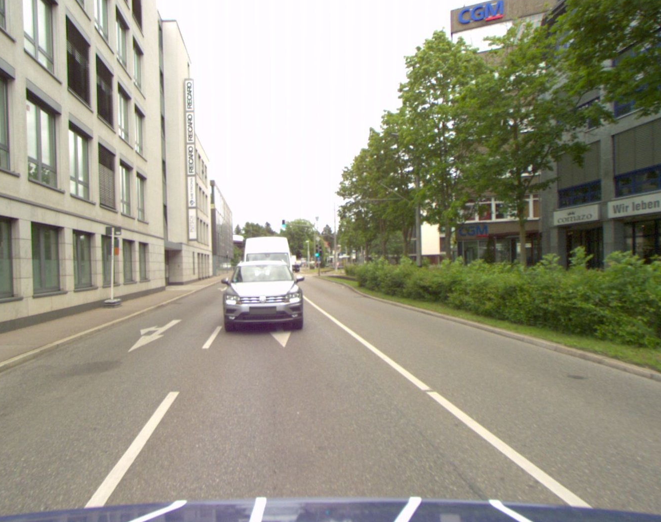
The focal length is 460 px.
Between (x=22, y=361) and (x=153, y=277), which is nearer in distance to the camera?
(x=22, y=361)

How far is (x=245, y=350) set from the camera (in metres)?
8.79

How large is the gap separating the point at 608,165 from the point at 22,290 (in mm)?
23555

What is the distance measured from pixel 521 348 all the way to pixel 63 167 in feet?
43.4

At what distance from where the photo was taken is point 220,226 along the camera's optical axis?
212ft

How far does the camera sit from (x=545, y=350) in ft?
28.4

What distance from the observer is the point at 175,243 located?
3071 centimetres

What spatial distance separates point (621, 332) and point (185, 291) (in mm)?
23523

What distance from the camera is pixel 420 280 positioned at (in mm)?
16532

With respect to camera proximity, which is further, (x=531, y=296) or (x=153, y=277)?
(x=153, y=277)

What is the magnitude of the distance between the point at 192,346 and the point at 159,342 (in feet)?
3.58

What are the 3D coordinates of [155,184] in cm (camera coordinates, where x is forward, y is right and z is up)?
(2524, -1032, 446)

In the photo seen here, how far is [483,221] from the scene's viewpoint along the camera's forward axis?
3807cm

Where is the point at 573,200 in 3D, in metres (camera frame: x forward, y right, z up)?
(24.93, 11.67, 2.99)

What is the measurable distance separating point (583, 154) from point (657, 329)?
16.3 meters

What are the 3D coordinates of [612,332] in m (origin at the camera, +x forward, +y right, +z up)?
(8.31, 4.50, -1.18)

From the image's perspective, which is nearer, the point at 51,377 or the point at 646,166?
the point at 51,377

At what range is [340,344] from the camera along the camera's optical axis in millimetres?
9310

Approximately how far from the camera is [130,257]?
20833 mm

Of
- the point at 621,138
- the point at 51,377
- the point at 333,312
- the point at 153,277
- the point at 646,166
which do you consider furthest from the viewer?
the point at 153,277

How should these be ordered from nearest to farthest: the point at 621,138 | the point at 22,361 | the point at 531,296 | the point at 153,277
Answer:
the point at 22,361, the point at 531,296, the point at 621,138, the point at 153,277

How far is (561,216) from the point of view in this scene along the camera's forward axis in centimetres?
2529

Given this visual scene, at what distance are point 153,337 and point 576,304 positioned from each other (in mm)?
8714
